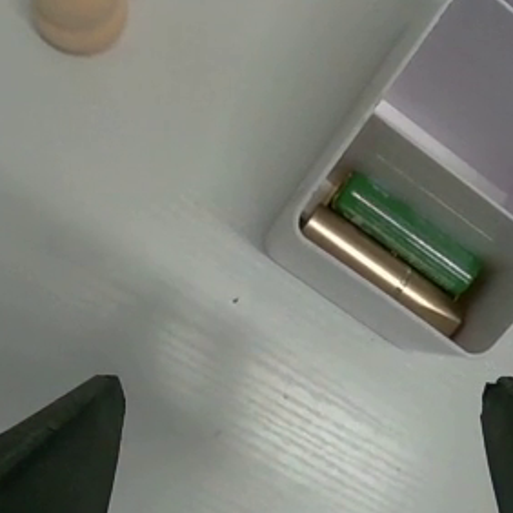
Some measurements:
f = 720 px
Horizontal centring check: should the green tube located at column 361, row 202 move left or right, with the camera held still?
Left
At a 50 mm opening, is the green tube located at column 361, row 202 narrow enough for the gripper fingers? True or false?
True
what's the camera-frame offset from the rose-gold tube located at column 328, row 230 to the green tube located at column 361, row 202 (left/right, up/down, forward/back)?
Right 14 mm, up 12 mm, forward 2 mm
